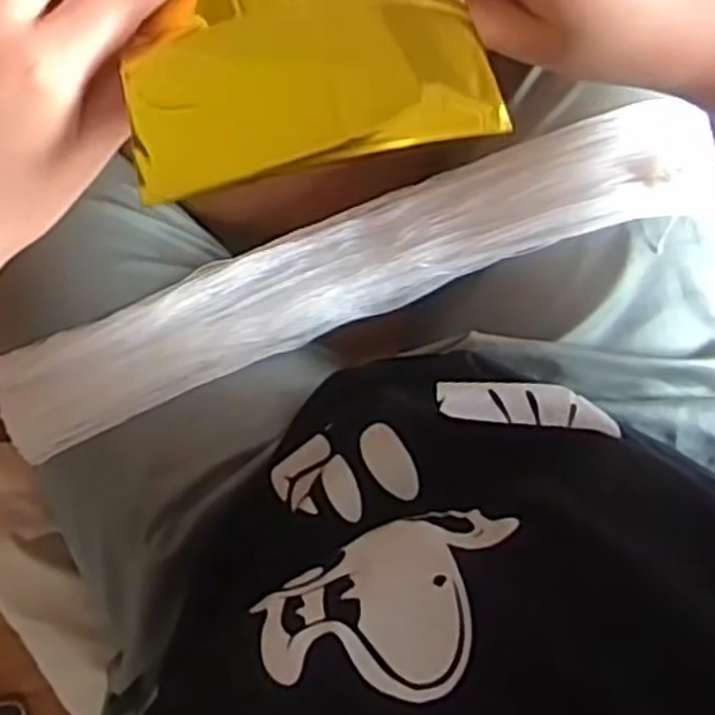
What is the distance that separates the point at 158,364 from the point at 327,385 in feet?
0.34

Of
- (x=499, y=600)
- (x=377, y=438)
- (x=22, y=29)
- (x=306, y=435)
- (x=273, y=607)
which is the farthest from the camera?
(x=306, y=435)

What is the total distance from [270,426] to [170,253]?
135mm

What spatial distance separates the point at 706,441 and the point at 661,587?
0.26m

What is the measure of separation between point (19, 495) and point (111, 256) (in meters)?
0.20

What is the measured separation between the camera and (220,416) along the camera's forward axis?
1.776ft

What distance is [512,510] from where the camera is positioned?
38.1cm

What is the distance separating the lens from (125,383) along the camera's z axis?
52.3 centimetres

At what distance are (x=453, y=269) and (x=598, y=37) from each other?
27.4 centimetres

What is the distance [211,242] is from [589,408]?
28.6 cm

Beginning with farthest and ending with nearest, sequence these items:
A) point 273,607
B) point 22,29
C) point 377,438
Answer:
1. point 377,438
2. point 273,607
3. point 22,29

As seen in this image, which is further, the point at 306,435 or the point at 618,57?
the point at 306,435

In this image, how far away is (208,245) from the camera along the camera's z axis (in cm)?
60.7

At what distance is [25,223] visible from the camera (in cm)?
31.4

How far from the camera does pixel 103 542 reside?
1.785 feet

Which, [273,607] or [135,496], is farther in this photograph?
[135,496]

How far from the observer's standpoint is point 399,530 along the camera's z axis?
1.304 ft

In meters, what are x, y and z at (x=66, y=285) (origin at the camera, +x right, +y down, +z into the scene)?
(-0.193, -0.048, 0.569)

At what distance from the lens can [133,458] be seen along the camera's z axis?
1.707ft

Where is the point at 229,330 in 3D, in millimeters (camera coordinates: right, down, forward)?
(-82, -17, 549)

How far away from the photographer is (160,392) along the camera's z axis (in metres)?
0.53

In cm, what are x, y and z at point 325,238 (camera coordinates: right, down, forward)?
(-2.2, -7.9, 57.0)

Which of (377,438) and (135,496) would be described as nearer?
(377,438)
